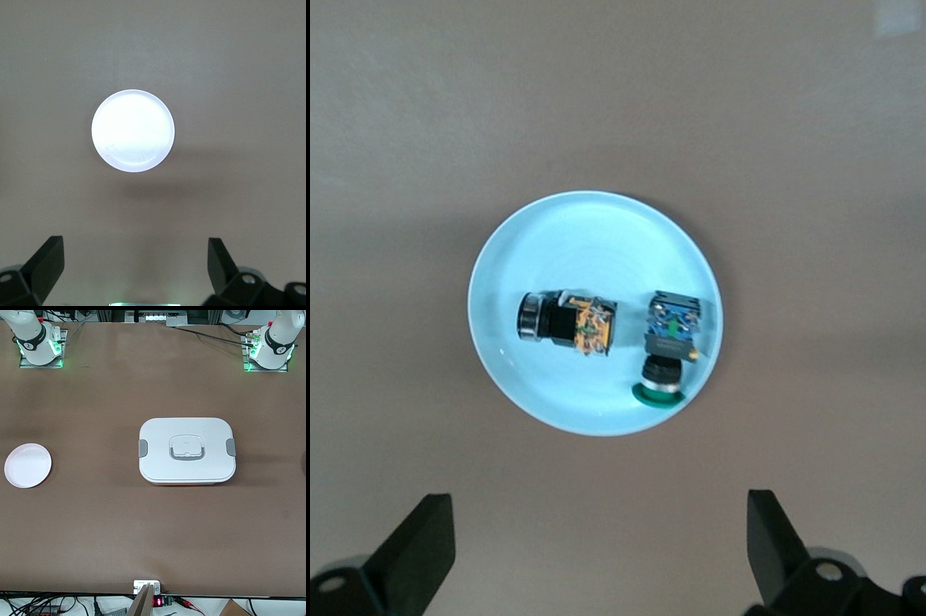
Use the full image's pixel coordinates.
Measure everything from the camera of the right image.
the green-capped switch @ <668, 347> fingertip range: 19cm
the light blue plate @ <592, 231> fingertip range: 23cm
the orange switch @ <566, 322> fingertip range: 20cm
